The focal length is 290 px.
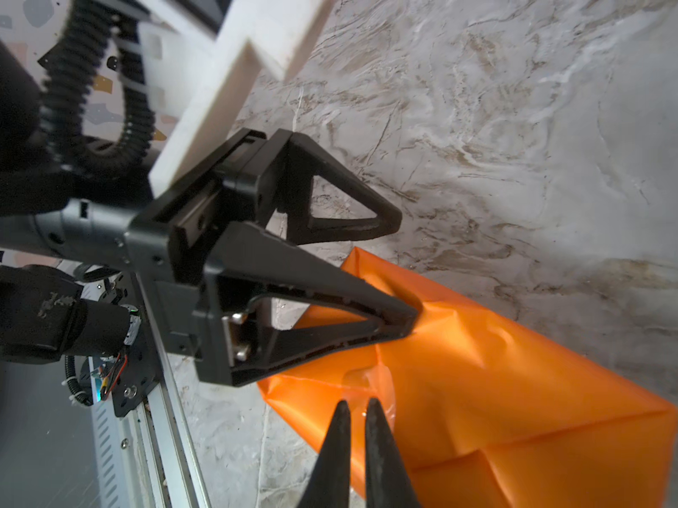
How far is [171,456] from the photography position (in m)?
0.31

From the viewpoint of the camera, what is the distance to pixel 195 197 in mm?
109

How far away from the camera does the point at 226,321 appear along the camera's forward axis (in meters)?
0.10

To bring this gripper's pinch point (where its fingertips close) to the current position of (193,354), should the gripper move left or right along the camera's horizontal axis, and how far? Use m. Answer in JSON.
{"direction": "left", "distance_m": 0.066}

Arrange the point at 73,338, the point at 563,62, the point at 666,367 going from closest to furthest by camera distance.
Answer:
the point at 666,367 < the point at 563,62 < the point at 73,338

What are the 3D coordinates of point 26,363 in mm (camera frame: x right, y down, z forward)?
(-327, 107, 323)

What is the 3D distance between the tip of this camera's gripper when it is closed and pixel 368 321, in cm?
3.5

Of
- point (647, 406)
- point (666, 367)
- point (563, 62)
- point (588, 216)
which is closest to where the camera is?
point (647, 406)

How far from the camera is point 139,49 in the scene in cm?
9.9

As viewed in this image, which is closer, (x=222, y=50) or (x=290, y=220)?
(x=222, y=50)

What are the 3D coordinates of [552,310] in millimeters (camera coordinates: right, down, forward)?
(160, 39, 202)

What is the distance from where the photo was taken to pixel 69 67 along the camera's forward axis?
0.09 meters

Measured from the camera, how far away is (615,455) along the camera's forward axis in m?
0.08

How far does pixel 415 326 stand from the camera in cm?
11.9

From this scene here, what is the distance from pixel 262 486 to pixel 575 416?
26.6 centimetres

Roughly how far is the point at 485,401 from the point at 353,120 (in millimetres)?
345

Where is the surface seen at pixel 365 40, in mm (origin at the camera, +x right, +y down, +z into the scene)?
(41, -293, 415)

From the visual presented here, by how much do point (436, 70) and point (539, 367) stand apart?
1.136 ft

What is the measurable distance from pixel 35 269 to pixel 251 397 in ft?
0.85

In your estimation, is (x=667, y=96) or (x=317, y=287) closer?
(x=317, y=287)

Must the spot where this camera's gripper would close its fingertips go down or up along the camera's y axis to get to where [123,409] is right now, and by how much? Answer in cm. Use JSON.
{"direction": "down", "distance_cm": 12.1}

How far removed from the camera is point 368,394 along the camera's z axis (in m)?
0.11

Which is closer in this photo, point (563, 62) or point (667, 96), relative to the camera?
point (667, 96)

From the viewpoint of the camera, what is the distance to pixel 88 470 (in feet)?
1.17

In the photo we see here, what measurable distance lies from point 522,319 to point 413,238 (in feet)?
0.37

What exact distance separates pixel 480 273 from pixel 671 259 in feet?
0.40

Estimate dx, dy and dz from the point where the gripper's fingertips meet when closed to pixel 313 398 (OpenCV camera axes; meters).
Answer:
(-0.018, 0.008, 0.029)
